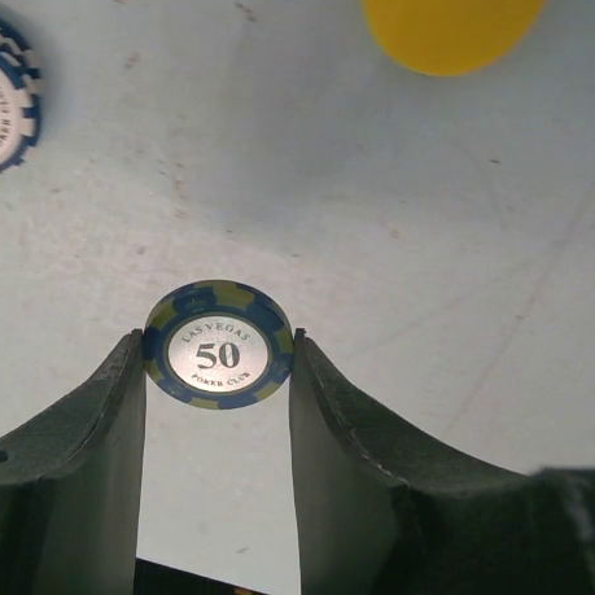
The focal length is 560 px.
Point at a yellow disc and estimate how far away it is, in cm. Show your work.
Location: (449, 18)
Endpoints: (368, 24), (530, 24)
Apparent span = 530 - 368 = 162 px
Actual span ≈ 4.4 cm
Depth = focal length * actual span / apparent span = 560 * 4.4 / 162 = 15.2 cm
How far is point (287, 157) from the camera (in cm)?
17.9
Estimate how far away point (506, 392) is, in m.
0.211
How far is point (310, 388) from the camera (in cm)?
10.5
